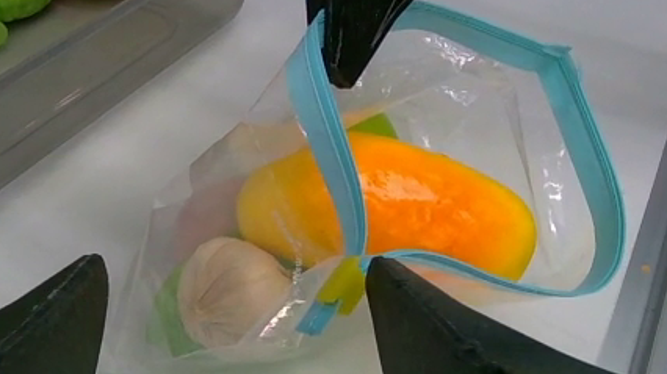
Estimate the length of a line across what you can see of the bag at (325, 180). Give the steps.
True span ≈ 22.0 cm
Edge pixels: (150, 218), (596, 123)
Span in the image = √((596 − 150)² + (218 − 123)²) = 456 px
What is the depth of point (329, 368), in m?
0.286
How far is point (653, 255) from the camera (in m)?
0.336
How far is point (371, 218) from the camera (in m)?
0.222
